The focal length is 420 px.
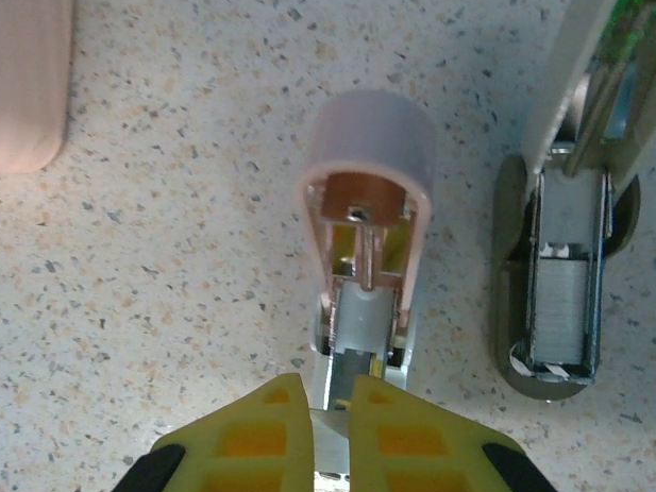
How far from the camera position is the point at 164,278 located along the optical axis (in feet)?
0.47

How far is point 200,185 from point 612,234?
12.0 centimetres

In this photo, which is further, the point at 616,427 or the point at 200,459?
the point at 616,427

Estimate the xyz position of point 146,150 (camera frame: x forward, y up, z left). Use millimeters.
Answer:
(144, 33, 63)

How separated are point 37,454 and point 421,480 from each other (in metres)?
0.15

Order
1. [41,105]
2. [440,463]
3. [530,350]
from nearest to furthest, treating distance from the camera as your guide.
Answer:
[440,463], [530,350], [41,105]

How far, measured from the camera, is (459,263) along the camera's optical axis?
12.5cm

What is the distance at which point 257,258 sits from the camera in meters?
0.14

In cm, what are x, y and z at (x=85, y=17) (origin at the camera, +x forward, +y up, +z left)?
(15.0, 8.3, 8.8)

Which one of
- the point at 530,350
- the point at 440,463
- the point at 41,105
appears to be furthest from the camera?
the point at 41,105

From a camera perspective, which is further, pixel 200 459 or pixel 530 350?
pixel 530 350

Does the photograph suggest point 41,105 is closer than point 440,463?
No

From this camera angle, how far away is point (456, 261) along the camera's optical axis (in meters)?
0.12

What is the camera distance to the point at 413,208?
67mm

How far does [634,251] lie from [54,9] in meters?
0.20

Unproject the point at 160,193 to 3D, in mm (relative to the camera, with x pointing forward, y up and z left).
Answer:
(143, 18, 58)

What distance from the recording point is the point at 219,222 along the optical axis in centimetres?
13.9

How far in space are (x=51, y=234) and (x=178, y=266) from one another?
5.2cm

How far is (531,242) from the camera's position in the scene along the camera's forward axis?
10.4 centimetres

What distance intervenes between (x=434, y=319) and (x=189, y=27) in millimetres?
127

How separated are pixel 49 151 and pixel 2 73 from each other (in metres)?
0.03

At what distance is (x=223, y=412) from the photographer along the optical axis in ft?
0.24

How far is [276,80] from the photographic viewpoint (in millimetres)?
137
